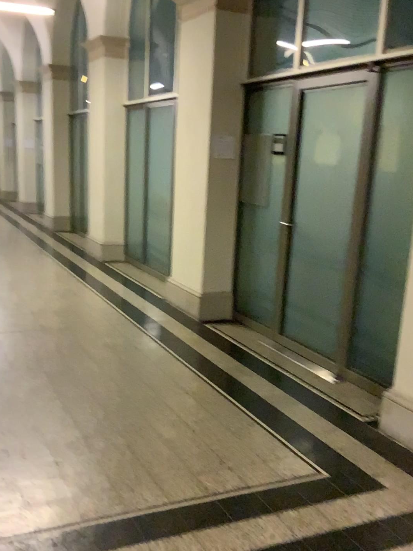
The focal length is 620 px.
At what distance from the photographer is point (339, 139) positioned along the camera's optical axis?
4.51m

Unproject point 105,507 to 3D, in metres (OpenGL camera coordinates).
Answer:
(-0.45, -1.03, -2.72)

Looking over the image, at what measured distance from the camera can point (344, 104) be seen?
14.6 feet

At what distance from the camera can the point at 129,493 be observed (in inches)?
112

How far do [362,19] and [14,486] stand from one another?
3561 mm

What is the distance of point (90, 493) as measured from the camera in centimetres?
284

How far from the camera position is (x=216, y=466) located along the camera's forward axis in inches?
123

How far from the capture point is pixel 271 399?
412cm

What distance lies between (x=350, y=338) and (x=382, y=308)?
0.37m

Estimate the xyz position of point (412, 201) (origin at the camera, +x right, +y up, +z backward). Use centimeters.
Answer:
(128, 46, -390)

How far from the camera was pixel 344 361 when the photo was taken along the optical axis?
14.8 feet

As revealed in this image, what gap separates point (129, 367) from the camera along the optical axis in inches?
184

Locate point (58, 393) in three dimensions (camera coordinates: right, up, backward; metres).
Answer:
(-0.96, -0.77, -4.04)

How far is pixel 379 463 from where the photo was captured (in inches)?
128

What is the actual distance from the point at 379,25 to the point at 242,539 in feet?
10.2
